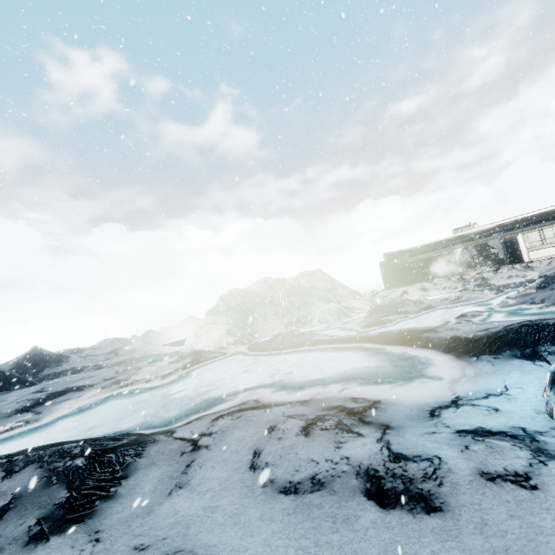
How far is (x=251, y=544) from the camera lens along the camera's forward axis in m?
3.38

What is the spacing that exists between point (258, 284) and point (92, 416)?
2282cm

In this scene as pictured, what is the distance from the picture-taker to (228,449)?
5.72 m

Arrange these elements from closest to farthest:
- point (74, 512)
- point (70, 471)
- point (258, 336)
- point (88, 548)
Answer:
1. point (88, 548)
2. point (74, 512)
3. point (70, 471)
4. point (258, 336)

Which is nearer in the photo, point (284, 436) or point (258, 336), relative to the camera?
point (284, 436)

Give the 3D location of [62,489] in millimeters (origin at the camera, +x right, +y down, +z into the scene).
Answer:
(-3919, 3871, 5066)

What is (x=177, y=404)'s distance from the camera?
11445 mm

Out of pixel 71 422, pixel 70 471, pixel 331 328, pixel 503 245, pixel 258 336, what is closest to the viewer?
pixel 70 471

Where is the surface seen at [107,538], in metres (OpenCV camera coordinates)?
(-2.44, 3.77, 4.00)

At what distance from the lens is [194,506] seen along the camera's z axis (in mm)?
4285

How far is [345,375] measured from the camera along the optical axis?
1011 cm

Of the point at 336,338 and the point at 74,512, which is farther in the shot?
the point at 336,338

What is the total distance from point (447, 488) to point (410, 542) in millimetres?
809

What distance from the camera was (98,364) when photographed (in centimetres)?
3070

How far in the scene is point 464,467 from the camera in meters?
3.52

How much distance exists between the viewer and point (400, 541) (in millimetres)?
2914

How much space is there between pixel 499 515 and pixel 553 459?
46.9 inches

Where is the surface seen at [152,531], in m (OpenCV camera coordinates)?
(-1.79, 3.62, 3.96)

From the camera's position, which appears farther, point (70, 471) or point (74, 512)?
point (70, 471)

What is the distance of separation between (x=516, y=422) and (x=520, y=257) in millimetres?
29662

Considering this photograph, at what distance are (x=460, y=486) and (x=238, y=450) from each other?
386 centimetres

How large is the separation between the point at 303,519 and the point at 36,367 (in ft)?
145

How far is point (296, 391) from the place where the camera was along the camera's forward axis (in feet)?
30.1
